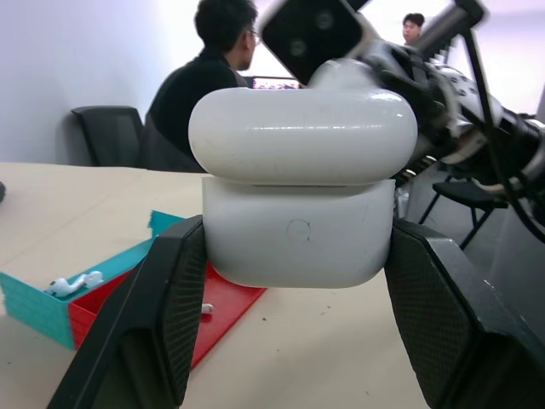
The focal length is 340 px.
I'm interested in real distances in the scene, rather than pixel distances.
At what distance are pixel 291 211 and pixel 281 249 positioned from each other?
0.01 metres

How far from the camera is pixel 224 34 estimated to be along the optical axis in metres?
0.94

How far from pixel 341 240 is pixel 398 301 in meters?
0.02

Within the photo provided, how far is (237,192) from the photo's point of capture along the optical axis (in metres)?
0.08

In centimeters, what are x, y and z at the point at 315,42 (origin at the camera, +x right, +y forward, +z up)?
(2.3, 17.1, 8.4)

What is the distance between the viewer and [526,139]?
0.24 m

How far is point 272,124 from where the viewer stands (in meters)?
0.07

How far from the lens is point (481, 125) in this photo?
0.711ft

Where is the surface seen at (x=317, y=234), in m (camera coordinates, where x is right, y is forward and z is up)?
(0.012, 0.084, -0.007)

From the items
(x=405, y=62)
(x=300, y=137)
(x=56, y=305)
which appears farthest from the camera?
(x=56, y=305)

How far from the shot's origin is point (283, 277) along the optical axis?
0.09 metres

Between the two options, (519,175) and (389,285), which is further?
(519,175)

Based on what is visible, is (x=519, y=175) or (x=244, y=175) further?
(x=519, y=175)

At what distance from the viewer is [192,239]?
0.08m

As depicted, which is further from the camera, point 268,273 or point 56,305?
point 56,305

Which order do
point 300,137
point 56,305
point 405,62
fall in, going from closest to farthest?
1. point 300,137
2. point 405,62
3. point 56,305

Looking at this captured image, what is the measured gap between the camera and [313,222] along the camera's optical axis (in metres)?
0.08

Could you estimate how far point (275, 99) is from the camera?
7.7 cm

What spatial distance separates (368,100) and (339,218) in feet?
0.09

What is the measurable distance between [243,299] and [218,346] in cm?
5.5

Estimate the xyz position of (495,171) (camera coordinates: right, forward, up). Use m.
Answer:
(0.166, 0.245, 0.026)

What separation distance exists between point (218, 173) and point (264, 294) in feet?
0.80
